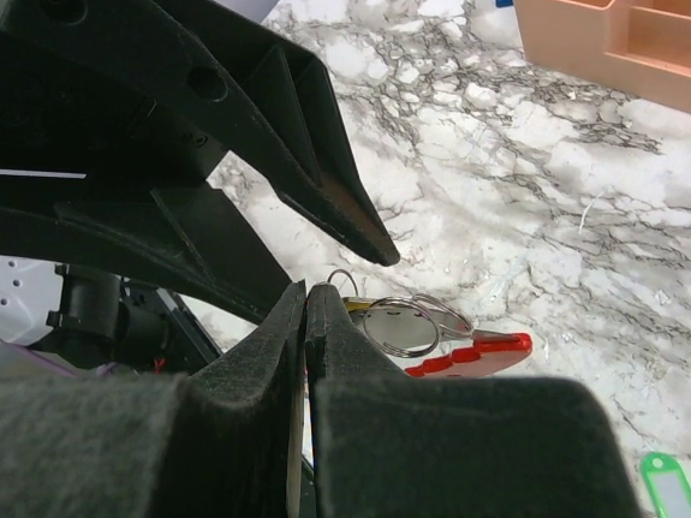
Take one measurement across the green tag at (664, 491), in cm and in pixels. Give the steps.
Physical size ≈ 2.3 cm
Edge pixels: (652, 498), (687, 481)
Apparent size = √((687 − 652)² + (498 − 481)²) = 39 px
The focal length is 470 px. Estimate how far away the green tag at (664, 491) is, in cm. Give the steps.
Depth = focal length × physical size ÷ apparent size = 470 × 2.3 ÷ 39 = 27.7 cm
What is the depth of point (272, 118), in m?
0.146
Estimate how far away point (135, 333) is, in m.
0.487
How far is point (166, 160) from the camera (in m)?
0.168
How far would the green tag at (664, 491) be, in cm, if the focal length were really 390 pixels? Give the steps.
Depth = focal length × physical size ÷ apparent size = 390 × 2.3 ÷ 39 = 23.0 cm
